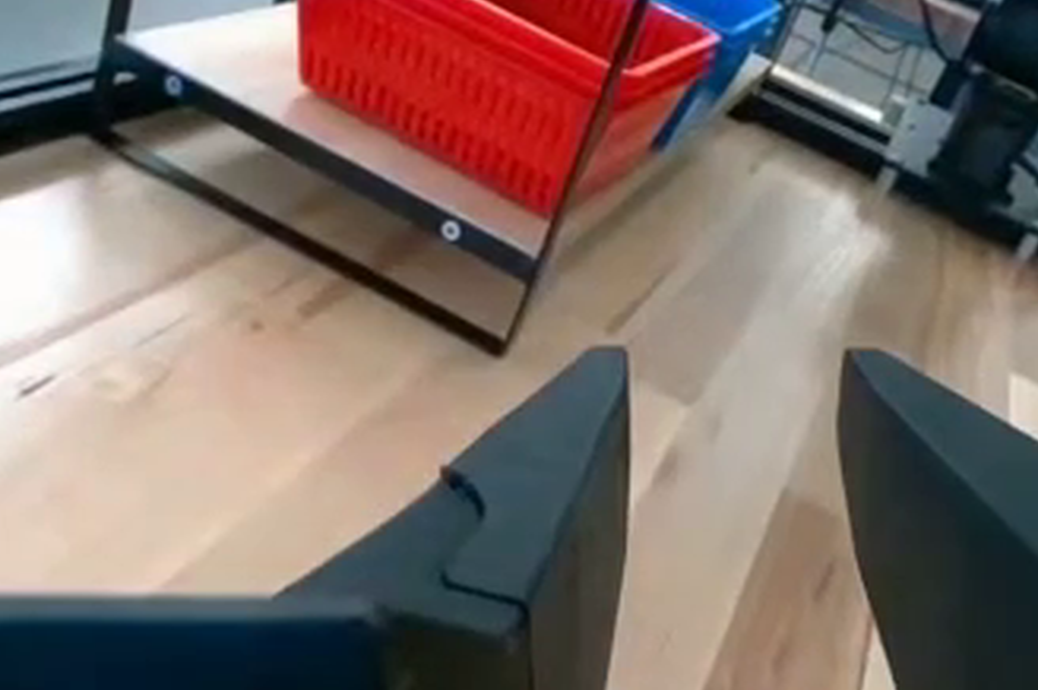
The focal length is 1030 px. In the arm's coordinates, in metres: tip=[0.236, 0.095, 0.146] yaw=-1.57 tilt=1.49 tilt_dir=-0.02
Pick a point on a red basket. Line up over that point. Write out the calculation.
Red basket: at (457, 26)
Where the gripper would land: below the picture
Error right in the picture ≈ -0.072 m
Error up in the picture ≈ 0.281 m
Picture right, in the arm's axes = (cos(yaw), sin(yaw)) = (cos(-1.57), sin(-1.57)) = (0.001, -1.000)
Picture up, in the arm's axes = (-sin(yaw), cos(yaw)) = (1.000, 0.001)
Move = error right × picture right + error up × picture up = -0.072 × (0.001, -1.000) + 0.281 × (1.000, 0.001) = (0.281, 0.072) m
Goal = tip + move = (0.236, 0.095) + (0.281, 0.072) = (0.517, 0.167) m
Distance to move = √(0.281² + 0.072²) = 0.290 m
Lined up to begin with (within 0.02 m)? 0.290 ≥ 0.02, so no
